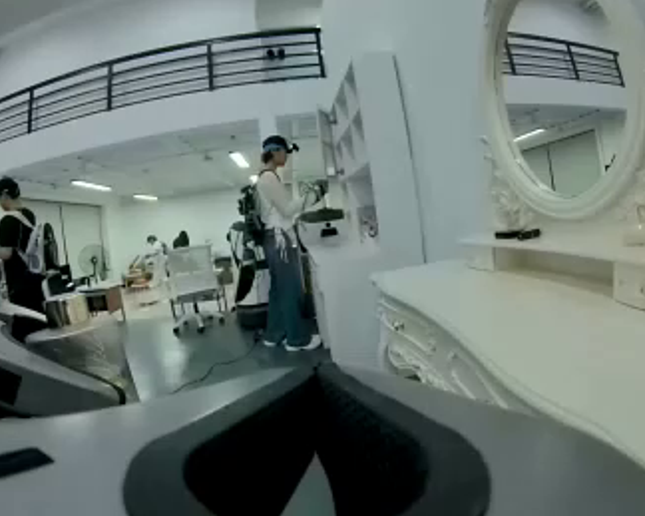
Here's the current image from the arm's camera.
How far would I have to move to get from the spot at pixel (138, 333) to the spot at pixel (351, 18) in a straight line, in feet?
12.5 ft
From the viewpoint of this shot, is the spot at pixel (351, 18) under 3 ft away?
No
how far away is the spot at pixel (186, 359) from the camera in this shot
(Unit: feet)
7.6 ft
